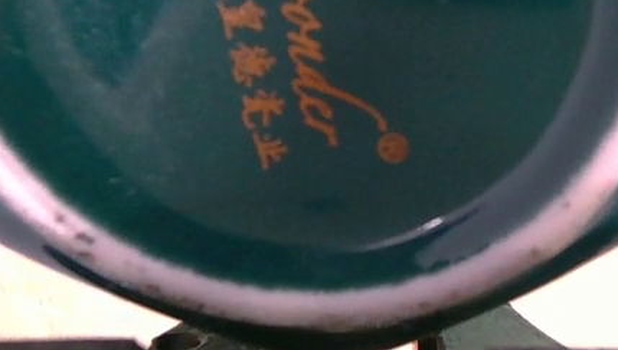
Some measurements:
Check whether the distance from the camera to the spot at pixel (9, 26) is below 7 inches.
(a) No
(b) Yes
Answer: b
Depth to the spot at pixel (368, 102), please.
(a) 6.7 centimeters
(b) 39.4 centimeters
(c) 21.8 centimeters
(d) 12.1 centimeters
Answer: a
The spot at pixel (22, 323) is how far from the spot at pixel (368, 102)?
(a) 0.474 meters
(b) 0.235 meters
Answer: b
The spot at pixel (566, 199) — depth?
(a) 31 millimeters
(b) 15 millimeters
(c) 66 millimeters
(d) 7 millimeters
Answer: c
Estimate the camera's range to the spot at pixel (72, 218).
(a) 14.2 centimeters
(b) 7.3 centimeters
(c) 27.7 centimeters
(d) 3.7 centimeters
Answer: b
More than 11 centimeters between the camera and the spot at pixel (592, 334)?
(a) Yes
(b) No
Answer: a
